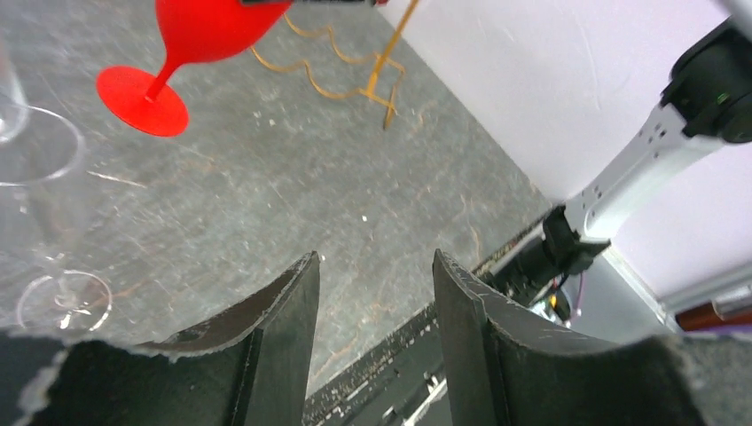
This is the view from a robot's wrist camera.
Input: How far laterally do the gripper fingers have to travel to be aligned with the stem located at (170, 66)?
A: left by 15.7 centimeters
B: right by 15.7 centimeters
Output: A
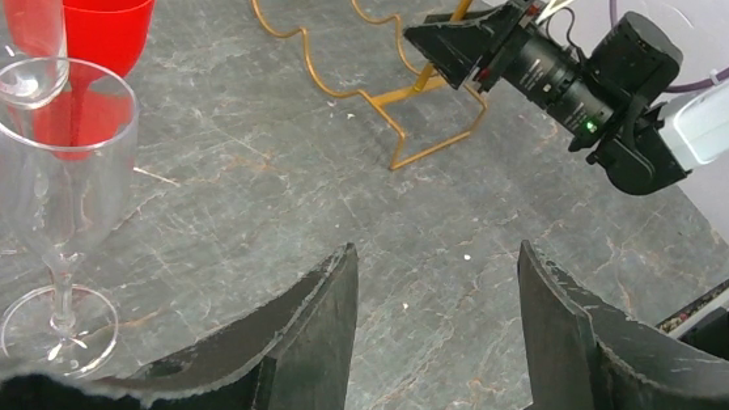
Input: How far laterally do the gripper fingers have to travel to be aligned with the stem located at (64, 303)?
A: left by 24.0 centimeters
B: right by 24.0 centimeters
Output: A
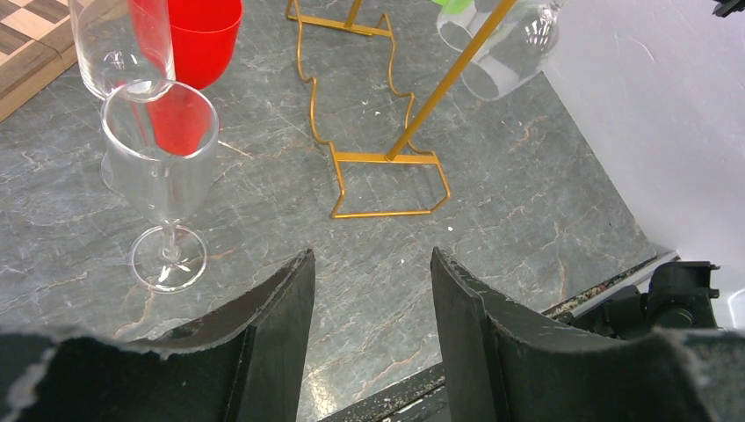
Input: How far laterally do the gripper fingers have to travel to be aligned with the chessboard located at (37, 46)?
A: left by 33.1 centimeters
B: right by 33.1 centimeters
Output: A
